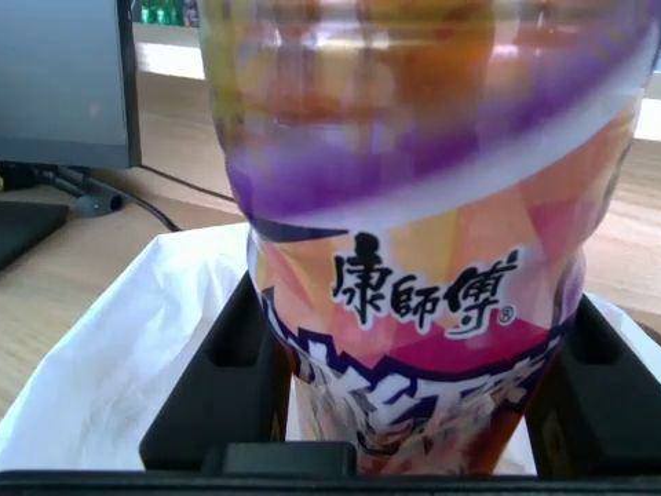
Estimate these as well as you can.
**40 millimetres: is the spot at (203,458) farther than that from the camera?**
Yes.

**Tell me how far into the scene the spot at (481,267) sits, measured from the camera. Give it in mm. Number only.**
61

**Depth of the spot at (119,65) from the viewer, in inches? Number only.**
12.0

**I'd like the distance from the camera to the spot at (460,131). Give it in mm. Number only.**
52

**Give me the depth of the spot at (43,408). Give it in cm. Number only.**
14.0

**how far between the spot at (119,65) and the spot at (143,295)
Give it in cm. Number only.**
20.7

